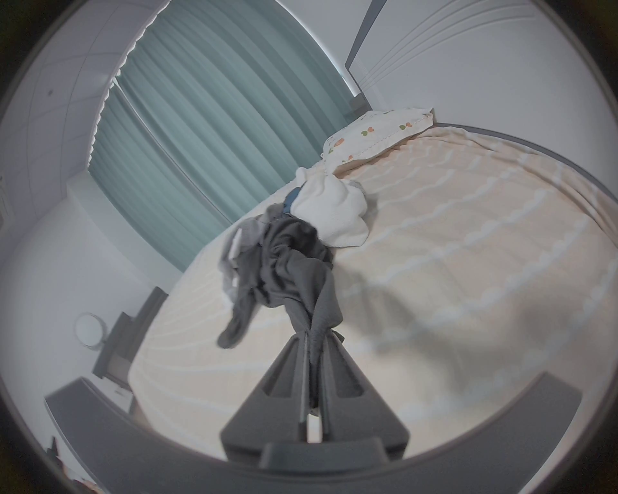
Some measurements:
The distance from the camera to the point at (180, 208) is 173 centimeters.
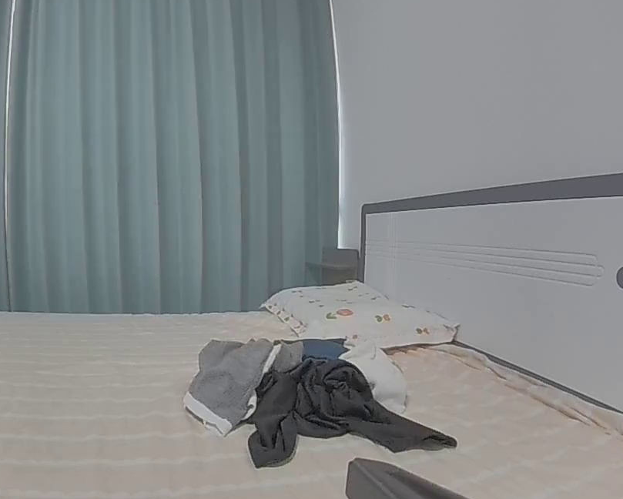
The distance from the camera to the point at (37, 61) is 158 centimeters.
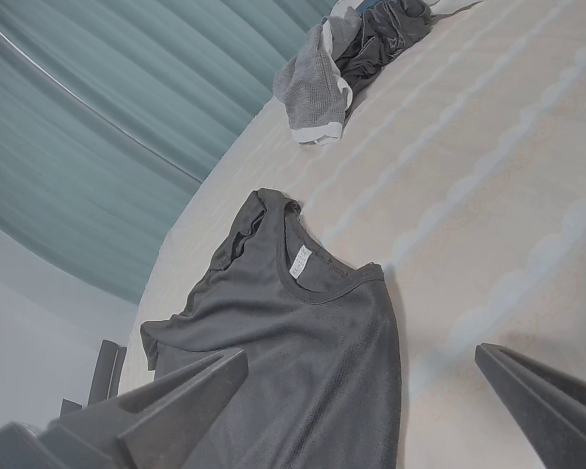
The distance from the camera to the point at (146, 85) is 136 centimeters.
